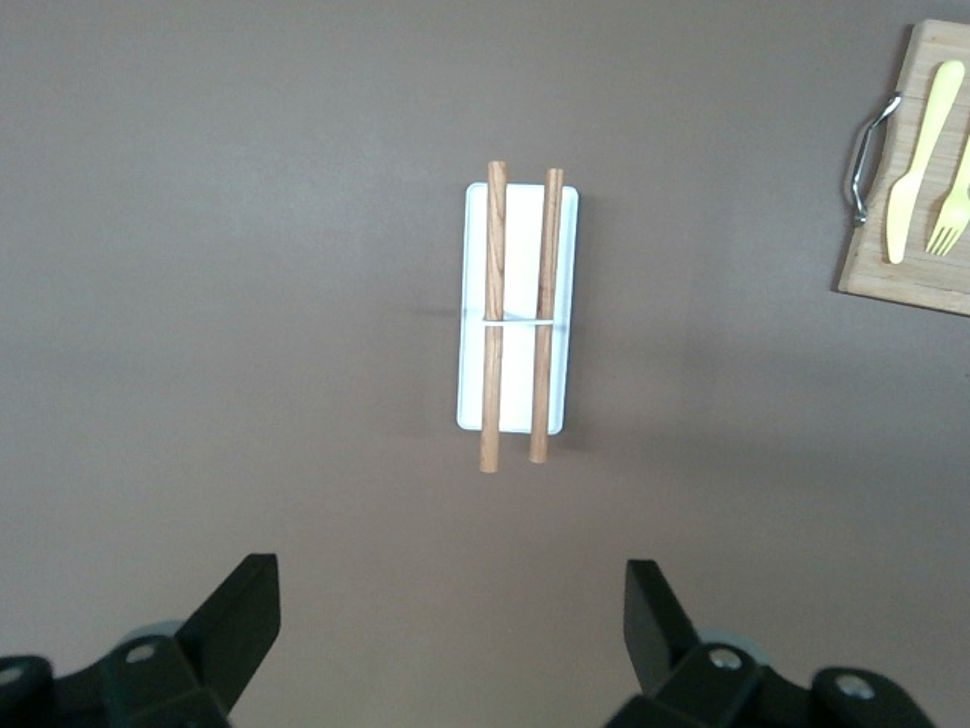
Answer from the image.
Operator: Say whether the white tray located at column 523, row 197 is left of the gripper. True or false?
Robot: false
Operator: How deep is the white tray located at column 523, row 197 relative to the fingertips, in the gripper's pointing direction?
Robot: approx. 40.4 cm
